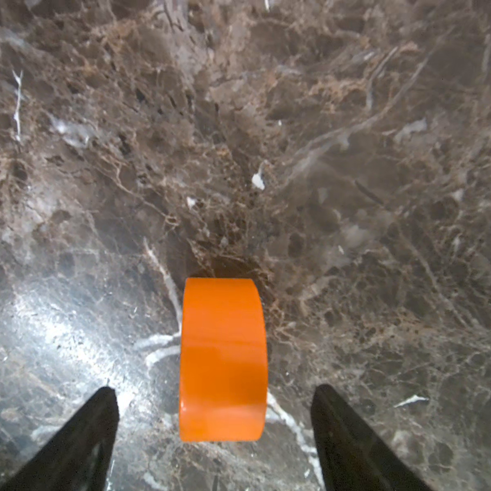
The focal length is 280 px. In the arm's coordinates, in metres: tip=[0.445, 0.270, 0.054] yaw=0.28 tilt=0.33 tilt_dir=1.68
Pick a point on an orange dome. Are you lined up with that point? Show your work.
Orange dome: at (222, 361)
Spot straight below the gripper: (216, 401)
Gap right in the image ≈ 0.002 m
Gap up in the image ≈ 0.012 m
Image right, in the arm's axes = (cos(yaw), sin(yaw)) = (cos(0.28), sin(0.28)) = (0.961, 0.276)
Image up, in the arm's axes = (-sin(yaw), cos(yaw)) = (-0.276, 0.961)
Move = gap right * image right + gap up * image up = 0.002 * (0.961, 0.276) + 0.012 * (-0.276, 0.961) = (-0.001, 0.012) m
Target = tip + move = (0.445, 0.270) + (-0.001, 0.012) = (0.444, 0.282) m
Distance to move = sqrt((-0.001)^2 + 0.012^2) = 0.012 m
Lined up (within 0.02 m)? 0.012 < 0.02, so yes
